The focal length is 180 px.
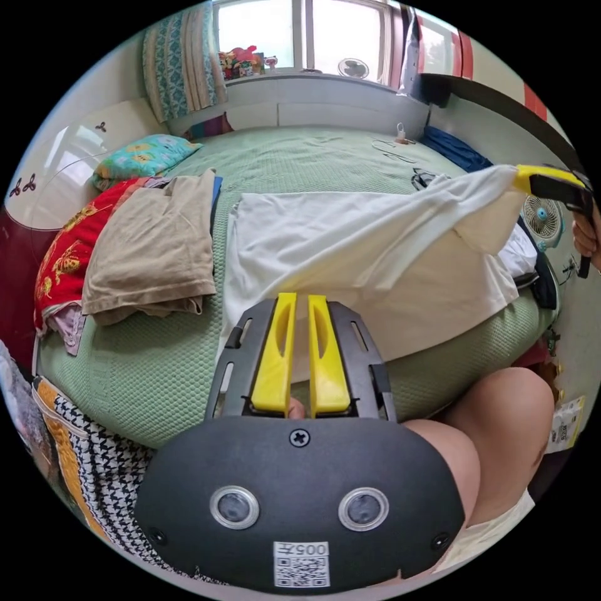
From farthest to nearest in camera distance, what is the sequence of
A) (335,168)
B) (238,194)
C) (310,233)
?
(335,168), (238,194), (310,233)

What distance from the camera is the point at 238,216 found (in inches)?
11.71

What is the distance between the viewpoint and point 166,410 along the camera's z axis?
188 mm

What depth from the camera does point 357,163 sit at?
20.29 inches

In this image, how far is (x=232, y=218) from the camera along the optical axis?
0.323 metres

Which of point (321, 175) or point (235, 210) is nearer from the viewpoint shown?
point (235, 210)

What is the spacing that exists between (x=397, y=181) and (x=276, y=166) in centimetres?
40.9

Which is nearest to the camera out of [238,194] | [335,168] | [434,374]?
[434,374]

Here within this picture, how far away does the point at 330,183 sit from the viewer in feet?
1.343

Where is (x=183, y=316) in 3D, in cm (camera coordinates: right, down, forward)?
(-19.9, 1.8, 25.2)

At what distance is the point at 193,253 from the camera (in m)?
0.226

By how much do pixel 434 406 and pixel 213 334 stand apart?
364 millimetres

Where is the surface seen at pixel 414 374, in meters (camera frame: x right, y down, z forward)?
(0.160, 0.099, 0.212)

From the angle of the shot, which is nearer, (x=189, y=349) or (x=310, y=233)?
(x=189, y=349)

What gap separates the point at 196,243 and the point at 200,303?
0.304 ft

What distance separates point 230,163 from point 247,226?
56.0 centimetres

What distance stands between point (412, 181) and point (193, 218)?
0.681 m

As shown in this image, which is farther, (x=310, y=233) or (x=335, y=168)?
(x=335, y=168)

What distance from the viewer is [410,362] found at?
0.720 feet

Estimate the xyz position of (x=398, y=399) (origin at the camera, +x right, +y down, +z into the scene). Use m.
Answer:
(0.131, 0.129, 0.200)

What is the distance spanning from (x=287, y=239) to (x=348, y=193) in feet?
0.770

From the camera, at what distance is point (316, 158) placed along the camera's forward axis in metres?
0.524

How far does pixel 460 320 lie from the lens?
23.5 centimetres
